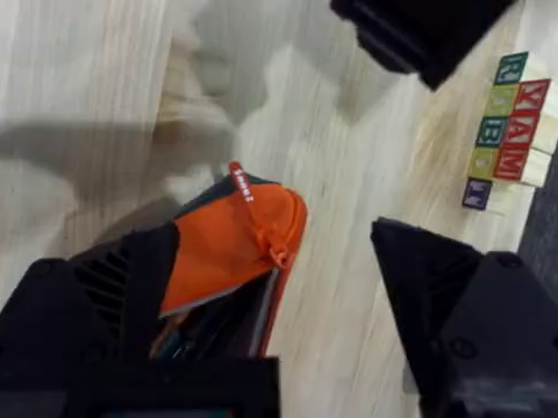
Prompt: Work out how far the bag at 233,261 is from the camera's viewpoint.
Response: The camera is 24.7 cm from the bag at 233,261.

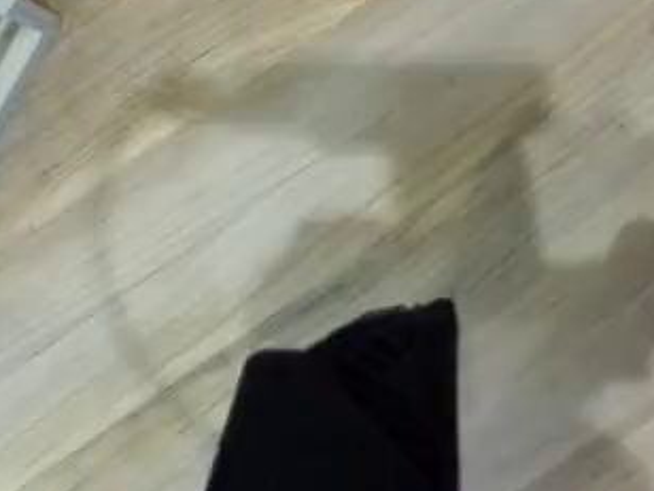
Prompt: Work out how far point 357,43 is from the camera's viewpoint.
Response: The camera is 35.3 cm from point 357,43.

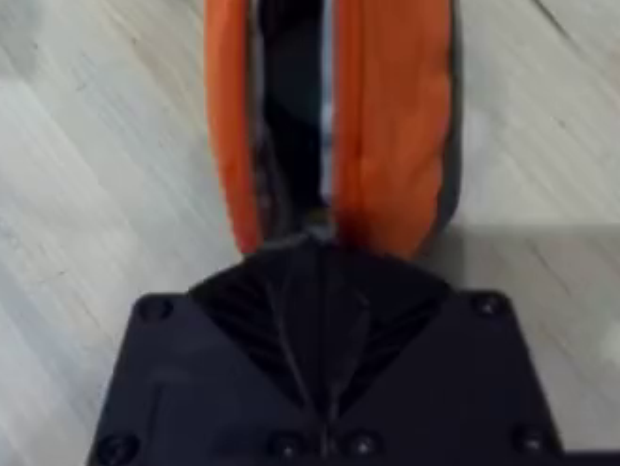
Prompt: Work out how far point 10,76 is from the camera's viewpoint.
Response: The camera is 29.8 cm from point 10,76.

